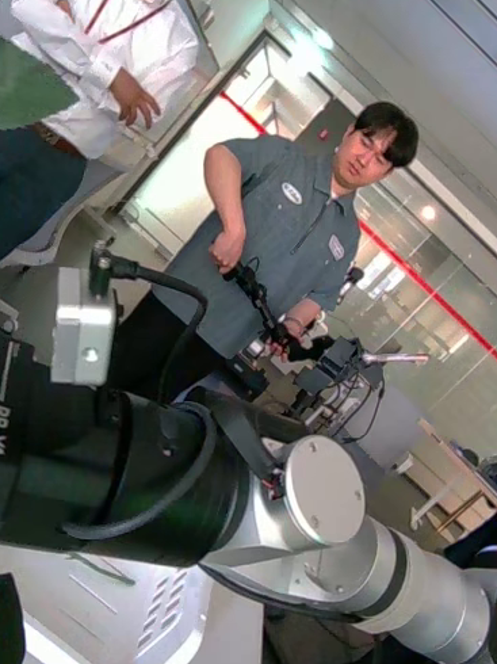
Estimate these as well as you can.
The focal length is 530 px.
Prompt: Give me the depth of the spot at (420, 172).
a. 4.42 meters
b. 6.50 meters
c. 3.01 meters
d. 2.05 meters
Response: a.

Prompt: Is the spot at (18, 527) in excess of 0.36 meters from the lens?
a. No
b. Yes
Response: a.

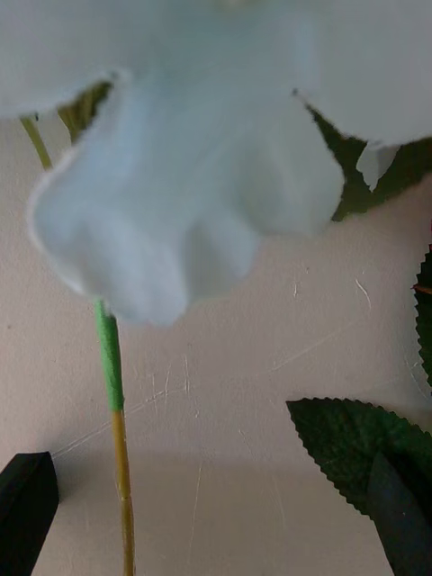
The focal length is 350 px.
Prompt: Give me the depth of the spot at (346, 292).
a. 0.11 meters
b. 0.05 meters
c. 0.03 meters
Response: a.

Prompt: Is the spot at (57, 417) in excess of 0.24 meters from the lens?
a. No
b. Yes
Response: a.

